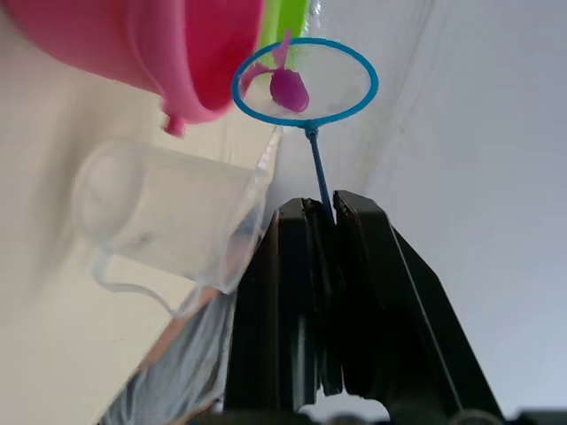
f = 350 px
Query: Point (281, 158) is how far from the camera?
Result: Close to 80.4 centimeters.
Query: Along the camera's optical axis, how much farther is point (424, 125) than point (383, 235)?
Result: By about 63.9 centimeters.
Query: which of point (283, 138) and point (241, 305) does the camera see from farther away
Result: Looks like point (283, 138).
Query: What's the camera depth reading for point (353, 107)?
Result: 16.9 centimeters.
